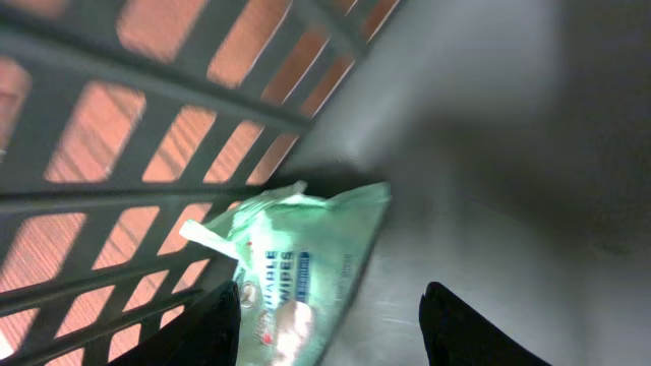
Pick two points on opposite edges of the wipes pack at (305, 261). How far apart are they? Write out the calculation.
Actual size: about 6.0 cm
Endpoints: (277, 189), (332, 331)
Size in the image = sqrt((332 - 277)^2 + (331 - 189)^2) = 152 px
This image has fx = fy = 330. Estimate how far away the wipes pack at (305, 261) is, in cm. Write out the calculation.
Distance = focal length * actual size / size in the image = 330 * 6.0 / 152 = 13.0 cm
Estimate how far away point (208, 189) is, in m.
0.120
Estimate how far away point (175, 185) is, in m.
0.106
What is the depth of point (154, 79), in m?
0.076
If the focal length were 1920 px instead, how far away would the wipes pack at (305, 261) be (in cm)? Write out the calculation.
Distance = focal length * actual size / size in the image = 1920 * 6.0 / 152 = 75.8 cm
